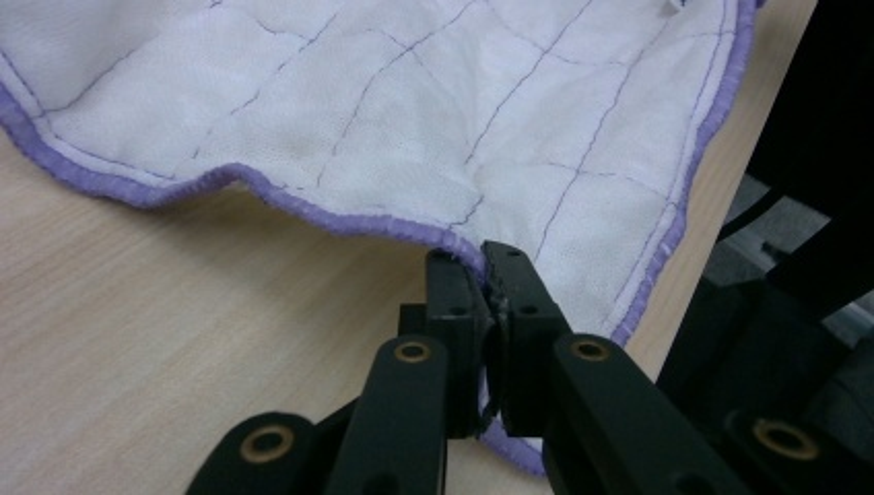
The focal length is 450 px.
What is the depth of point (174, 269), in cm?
12.0
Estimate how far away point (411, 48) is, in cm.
17.2
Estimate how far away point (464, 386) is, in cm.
7.6
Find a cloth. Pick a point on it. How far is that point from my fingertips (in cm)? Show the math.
Where the fingertips would meet: at (475, 277), depth ~ 11.4 cm
Cloth: at (448, 124), depth ~ 16.6 cm
Forward = object depth - fingertip depth = 16.6 - 11.4 = 5.2 cm
Right of the fingertips ~ -0.5 cm
Down from the fingertips ~ -5.3 cm
Straight-line distance = sqrt(forward**2 + right**2 + down**2) = sqrt(5.2**2 + (-0.5)**2 + (-5.3)**2) = 7.4 cm
